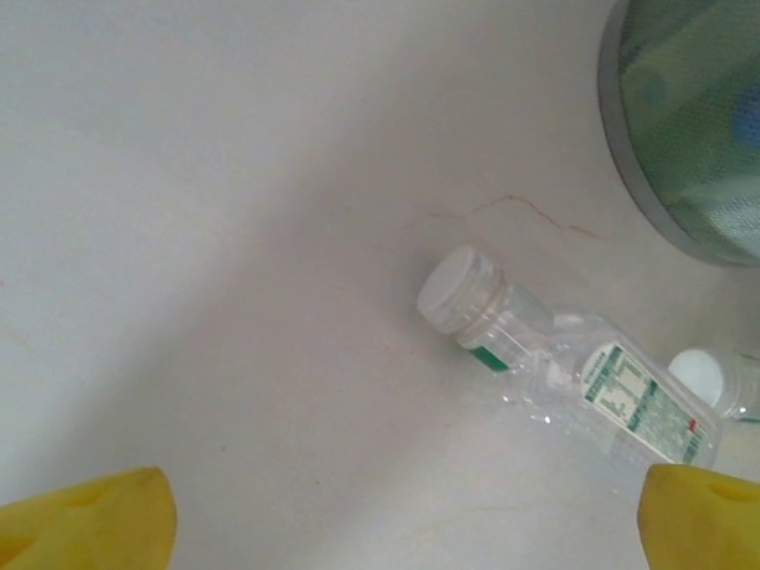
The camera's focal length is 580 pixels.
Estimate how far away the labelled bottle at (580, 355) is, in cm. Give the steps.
Real span: about 5.4 cm
Endpoints: (537, 413), (606, 322)
Span in pixels = sqrt((606 - 537)^2 + (413 - 322)^2) = 114 px
Depth = focal length * real span / span in pixels = 580 * 5.4 / 114 = 27.5 cm
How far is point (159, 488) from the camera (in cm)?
9.0
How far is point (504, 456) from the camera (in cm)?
30.3
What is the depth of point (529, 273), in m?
0.322
